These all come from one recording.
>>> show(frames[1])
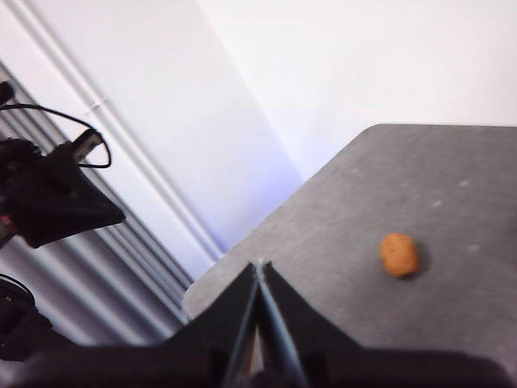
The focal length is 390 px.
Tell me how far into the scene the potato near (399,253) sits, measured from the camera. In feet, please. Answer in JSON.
{"answer_ft": 2.1}
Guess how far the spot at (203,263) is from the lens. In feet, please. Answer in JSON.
{"answer_ft": 5.6}
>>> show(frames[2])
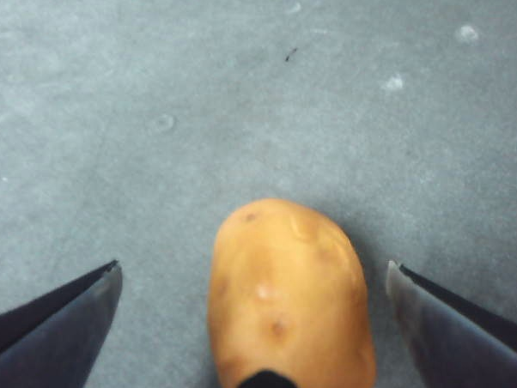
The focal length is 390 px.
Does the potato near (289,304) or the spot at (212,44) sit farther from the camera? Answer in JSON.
{"answer": "spot at (212,44)"}
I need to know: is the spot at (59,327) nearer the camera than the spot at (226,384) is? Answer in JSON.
{"answer": true}
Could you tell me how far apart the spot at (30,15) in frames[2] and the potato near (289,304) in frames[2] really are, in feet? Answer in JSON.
{"answer_ft": 1.2}
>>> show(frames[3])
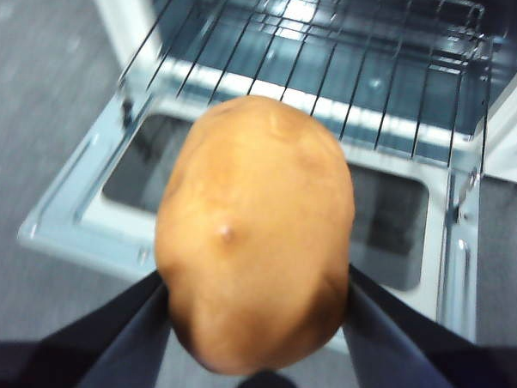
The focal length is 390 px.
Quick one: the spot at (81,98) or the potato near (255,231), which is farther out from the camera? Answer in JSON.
{"answer": "spot at (81,98)"}
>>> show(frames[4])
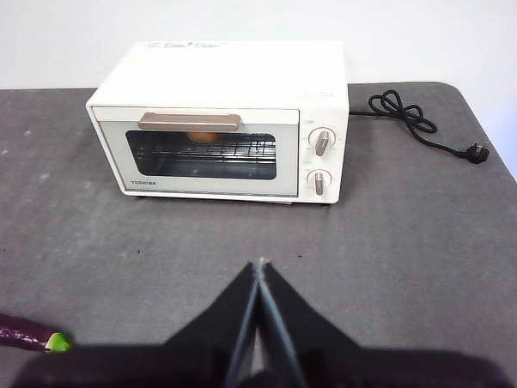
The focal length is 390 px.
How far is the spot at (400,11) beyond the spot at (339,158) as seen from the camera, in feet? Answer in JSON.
{"answer_ft": 0.9}
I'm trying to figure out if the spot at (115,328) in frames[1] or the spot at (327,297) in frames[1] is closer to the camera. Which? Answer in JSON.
{"answer": "spot at (327,297) in frames[1]"}
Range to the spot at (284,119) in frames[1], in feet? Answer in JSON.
{"answer_ft": 5.0}
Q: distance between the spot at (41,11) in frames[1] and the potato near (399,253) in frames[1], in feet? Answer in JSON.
{"answer_ft": 4.2}
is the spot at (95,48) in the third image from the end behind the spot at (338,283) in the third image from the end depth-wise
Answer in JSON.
{"answer": true}
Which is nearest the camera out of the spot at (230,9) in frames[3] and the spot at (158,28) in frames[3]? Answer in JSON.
{"answer": "spot at (158,28) in frames[3]"}
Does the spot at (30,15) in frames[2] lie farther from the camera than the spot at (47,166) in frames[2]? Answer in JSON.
{"answer": true}
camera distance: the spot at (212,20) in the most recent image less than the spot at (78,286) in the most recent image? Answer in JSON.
{"answer": false}
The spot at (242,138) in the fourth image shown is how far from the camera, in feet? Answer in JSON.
{"answer_ft": 1.9}
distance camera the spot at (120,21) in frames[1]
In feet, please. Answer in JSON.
{"answer_ft": 4.3}
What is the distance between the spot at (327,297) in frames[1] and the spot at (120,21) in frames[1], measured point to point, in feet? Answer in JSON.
{"answer_ft": 3.8}
